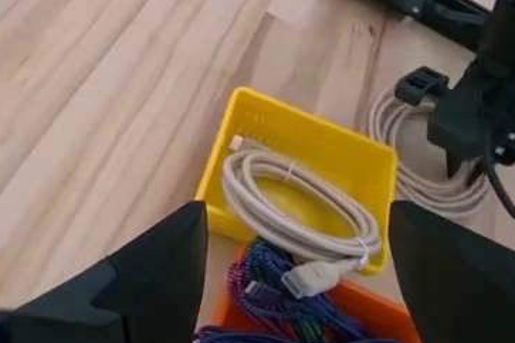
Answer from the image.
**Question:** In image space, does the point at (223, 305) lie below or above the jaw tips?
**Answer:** Below

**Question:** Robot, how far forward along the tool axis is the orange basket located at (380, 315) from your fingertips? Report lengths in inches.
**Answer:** 7.1 inches

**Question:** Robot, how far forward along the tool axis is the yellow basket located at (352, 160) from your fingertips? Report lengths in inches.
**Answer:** 11.1 inches

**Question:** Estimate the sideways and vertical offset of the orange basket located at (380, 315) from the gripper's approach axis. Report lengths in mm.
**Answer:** Right 78 millimetres, down 180 millimetres

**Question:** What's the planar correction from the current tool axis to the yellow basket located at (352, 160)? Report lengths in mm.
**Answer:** Right 70 millimetres, down 98 millimetres

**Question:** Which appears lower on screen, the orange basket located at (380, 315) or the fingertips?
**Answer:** The orange basket located at (380, 315)

